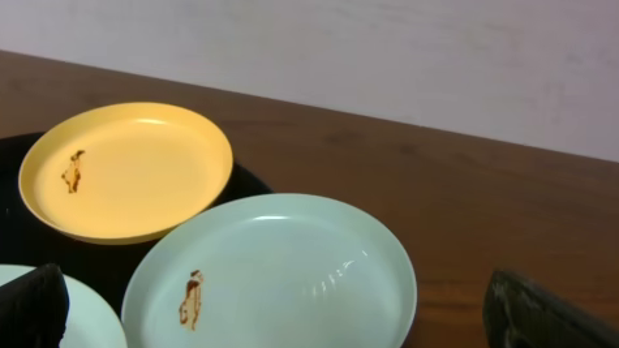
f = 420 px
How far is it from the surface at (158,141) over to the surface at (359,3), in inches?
12.3 in

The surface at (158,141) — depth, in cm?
41.1 cm

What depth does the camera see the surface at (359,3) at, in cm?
54.0 cm

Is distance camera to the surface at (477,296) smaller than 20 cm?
no

